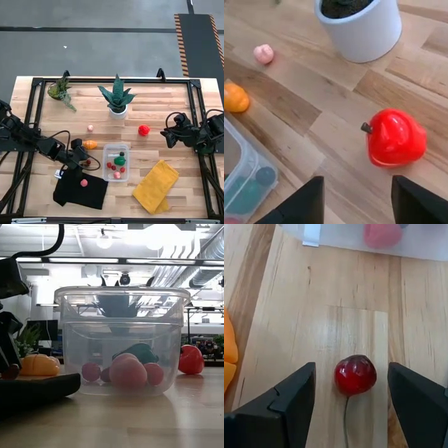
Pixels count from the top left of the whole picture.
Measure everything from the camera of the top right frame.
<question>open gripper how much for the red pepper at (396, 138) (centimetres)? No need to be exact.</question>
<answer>Approximately 6 cm</answer>
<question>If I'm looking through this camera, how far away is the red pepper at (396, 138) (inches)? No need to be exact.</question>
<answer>Approximately 9 in</answer>
